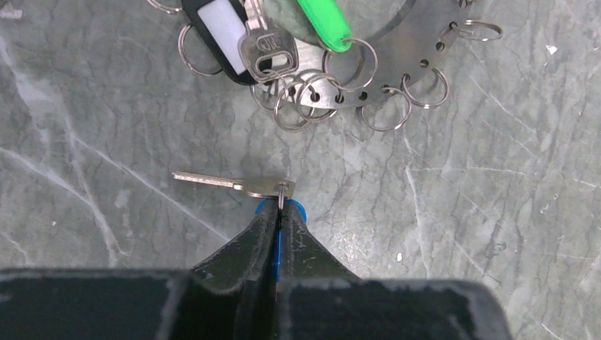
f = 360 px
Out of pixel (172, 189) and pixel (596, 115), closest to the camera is pixel (172, 189).
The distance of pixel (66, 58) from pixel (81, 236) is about 3 inches.
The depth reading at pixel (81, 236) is 6 inches.
